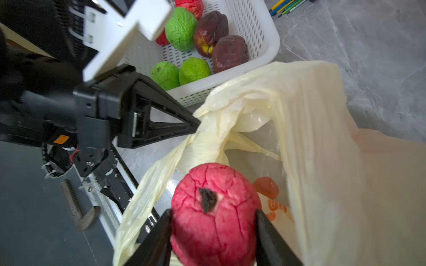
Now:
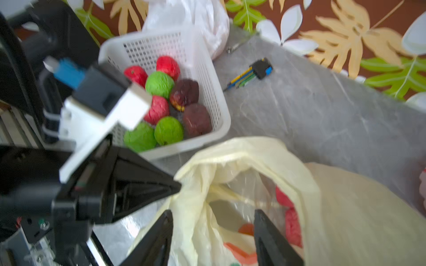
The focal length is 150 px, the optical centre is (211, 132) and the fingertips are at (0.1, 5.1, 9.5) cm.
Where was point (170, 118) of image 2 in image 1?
[196, 60]
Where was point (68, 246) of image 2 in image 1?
[91, 147]
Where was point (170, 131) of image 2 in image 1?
[195, 72]
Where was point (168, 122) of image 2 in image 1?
[193, 63]
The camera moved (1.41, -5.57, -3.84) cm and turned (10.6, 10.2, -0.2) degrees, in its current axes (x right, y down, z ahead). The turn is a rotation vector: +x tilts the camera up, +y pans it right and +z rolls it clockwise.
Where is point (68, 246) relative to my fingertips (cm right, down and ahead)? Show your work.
In image 1: (91, 147)
Lens distortion: small, but non-square pixels can throw off triangulation
Estimated depth ≈ 11.7 cm
Right of the camera ≈ -11.3 cm
Down from the camera ≈ 8.3 cm
From the fingertips = (right, down, depth) − fingertips = (-11.3, 8.3, 11.7) − (0.1, 5.1, 9.5) = (-11.4, 3.2, 2.2) cm
If I closed now, would that point be between the fingertips? no
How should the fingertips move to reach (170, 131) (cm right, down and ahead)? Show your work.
In image 1: (195, 72)
Lens distortion: small, but non-square pixels can throw off triangulation
Estimated depth ≈ 31.6 cm
Right of the camera ≈ -8.8 cm
Down from the camera ≈ -0.2 cm
From the fingertips = (right, down, depth) − fingertips = (-8.8, -0.2, 31.6) − (0.1, 5.1, 9.5) = (-8.9, -5.3, 22.1) cm
If I closed now, would that point be between the fingertips? no
